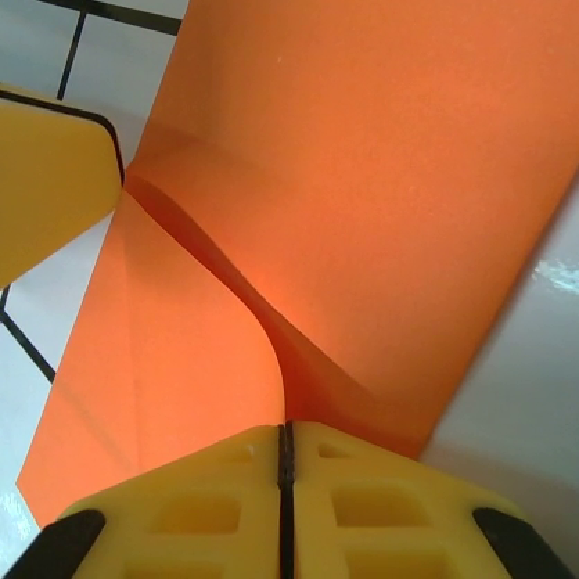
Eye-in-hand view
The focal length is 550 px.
Depth-wise, along the approach, the orange paper at (389, 90) lies in front of the fingers by 2.4 cm.
Compared with the jaws, the orange paper at (389, 90) is off to the right.
Seen from the wrist camera, the orange paper at (389, 90) sits off the gripper axis vertically, at 5.6 cm up.
